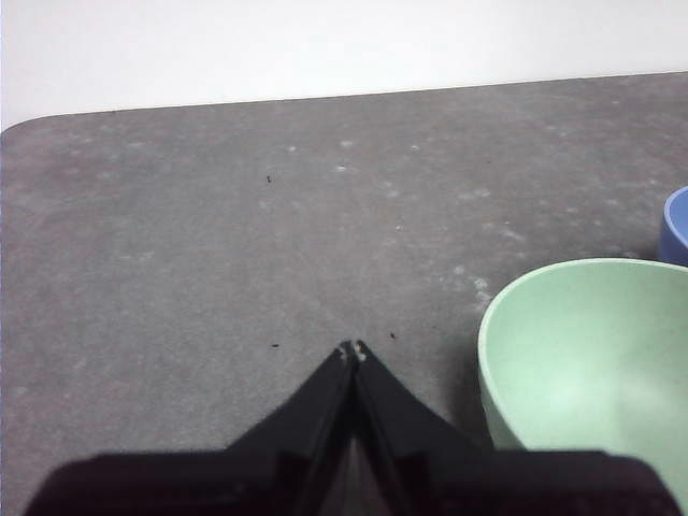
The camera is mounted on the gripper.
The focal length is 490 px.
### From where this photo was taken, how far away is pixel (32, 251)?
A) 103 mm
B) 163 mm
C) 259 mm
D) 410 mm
D)

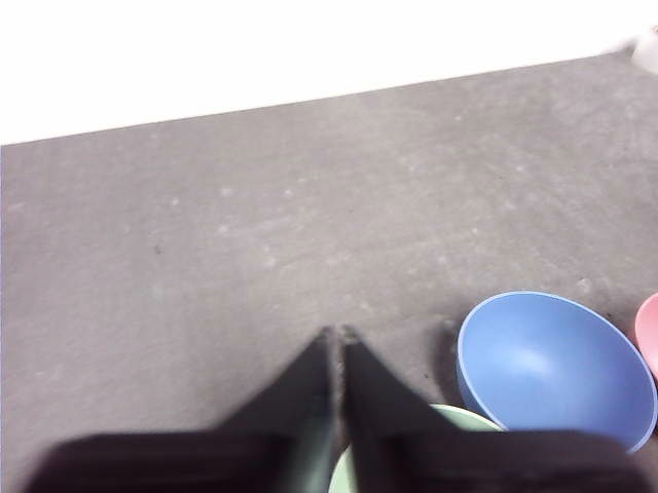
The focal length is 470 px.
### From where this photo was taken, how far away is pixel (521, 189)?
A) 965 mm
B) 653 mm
B)

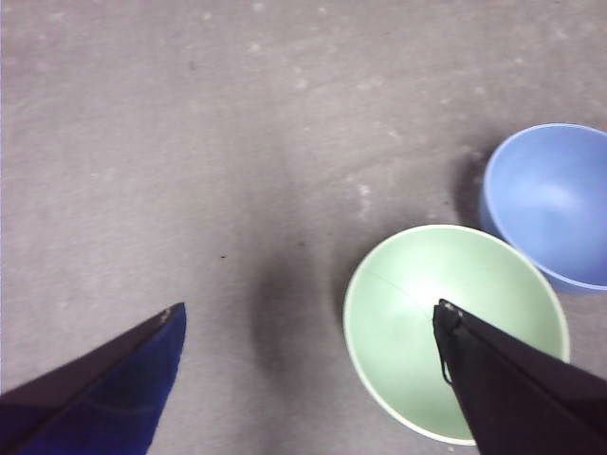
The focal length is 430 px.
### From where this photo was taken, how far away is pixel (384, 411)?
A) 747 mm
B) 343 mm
B)

